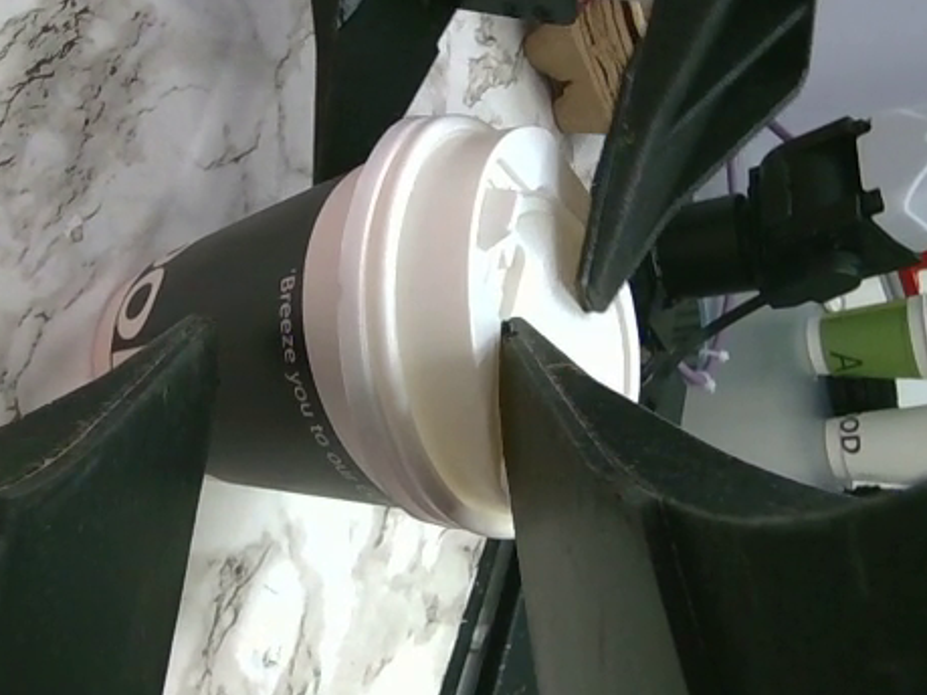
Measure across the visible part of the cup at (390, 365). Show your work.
Actual span: about 8.1 cm
Endpoints: (293, 198), (489, 535)
Span in the image = sqrt((489 - 293)^2 + (535 - 198)^2) = 390 px
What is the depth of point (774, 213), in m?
0.45
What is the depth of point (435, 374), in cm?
13.5
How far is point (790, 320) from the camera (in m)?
0.79
